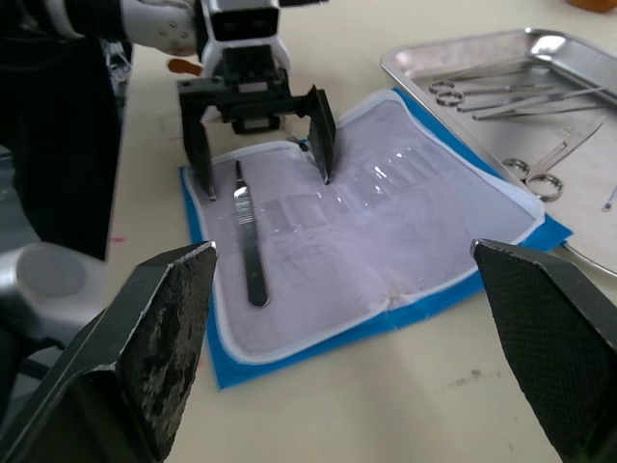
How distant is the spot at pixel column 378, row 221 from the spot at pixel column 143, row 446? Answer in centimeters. 18.2
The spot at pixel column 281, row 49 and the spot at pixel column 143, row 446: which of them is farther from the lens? spot at pixel column 281, row 49
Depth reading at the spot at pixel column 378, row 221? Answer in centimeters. 22.5
